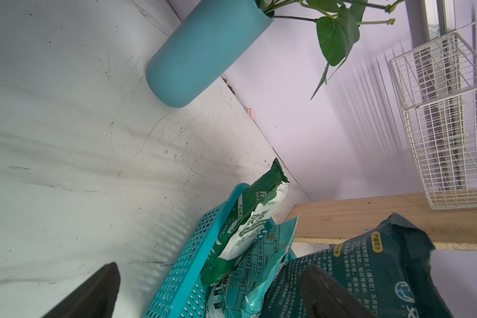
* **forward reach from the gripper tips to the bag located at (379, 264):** 0.072 metres.
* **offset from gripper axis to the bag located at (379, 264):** Right: 0.172 metres, then down: 0.086 metres.
